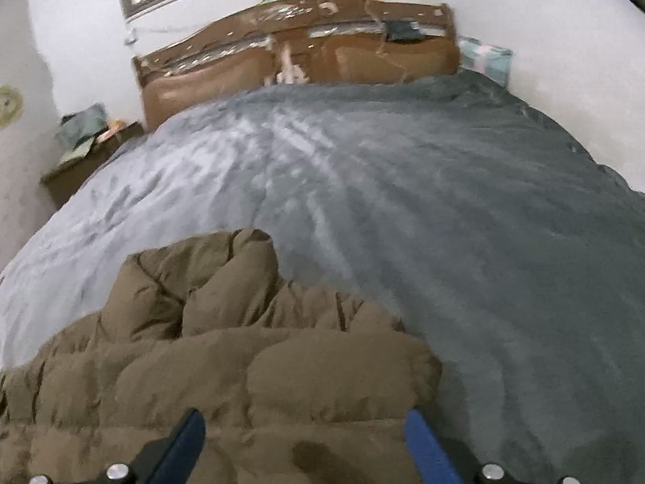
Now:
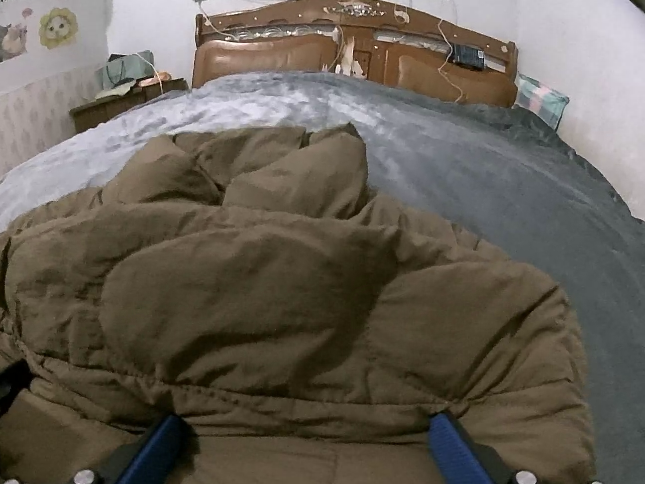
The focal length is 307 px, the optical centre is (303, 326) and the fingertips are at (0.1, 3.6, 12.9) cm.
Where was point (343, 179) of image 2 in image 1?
[253, 287]
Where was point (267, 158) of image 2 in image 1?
[207, 269]
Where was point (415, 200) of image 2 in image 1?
[332, 259]
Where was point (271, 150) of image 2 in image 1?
[209, 260]
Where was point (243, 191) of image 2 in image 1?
[192, 315]
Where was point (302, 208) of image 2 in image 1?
[229, 320]
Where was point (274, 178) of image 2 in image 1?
[211, 297]
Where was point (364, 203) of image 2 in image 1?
[271, 298]
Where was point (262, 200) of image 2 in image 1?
[204, 320]
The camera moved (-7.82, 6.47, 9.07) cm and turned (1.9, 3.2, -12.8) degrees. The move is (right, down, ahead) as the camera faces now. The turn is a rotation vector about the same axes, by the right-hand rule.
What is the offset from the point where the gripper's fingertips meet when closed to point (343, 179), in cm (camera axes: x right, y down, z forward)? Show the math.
Match in image 1: (253, 287)
Lens distortion: too large to triangulate
Depth ≈ 18.6 cm
Right of the camera ≈ 2.6 cm
Down from the camera ≈ -9.8 cm
Offset = (right, down, depth) − fingertips = (2.6, -9.8, 18.6) − (0.1, 3.6, 12.9) = (2.5, -13.4, 5.7) cm
Between the fingers? no
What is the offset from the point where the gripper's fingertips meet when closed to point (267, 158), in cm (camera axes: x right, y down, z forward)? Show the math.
Match in image 1: (207, 269)
Lens distortion: too large to triangulate
Depth ≈ 22.9 cm
Right of the camera ≈ -3.0 cm
Down from the camera ≈ -14.1 cm
Offset = (right, down, depth) − fingertips = (-3.0, -14.1, 22.9) − (0.1, 3.6, 12.9) = (-3.1, -17.7, 10.0) cm
Between the fingers? no
